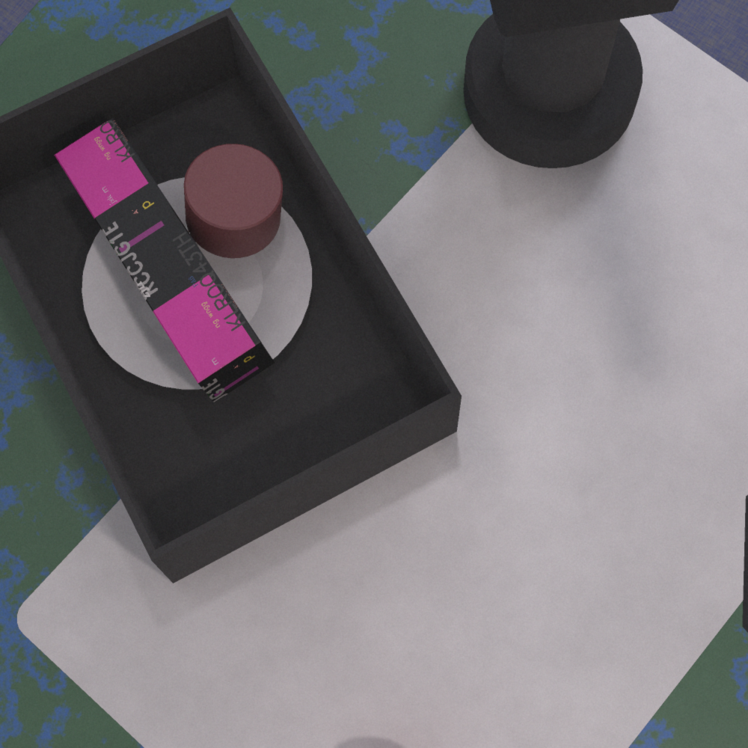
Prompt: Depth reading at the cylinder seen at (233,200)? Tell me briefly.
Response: About 835 mm from the camera.

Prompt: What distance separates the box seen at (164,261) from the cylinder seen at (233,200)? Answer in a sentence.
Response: It comes to 57 mm.

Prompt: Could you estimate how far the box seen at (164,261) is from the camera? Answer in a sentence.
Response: I'd say 828 mm.

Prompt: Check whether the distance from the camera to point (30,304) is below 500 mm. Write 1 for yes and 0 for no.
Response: 0

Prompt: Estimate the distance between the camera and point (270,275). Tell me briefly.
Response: Depth: 882 mm.

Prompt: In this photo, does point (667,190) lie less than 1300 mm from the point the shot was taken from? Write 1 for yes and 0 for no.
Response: 1

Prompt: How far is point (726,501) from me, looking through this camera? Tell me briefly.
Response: 839 mm, roughly.

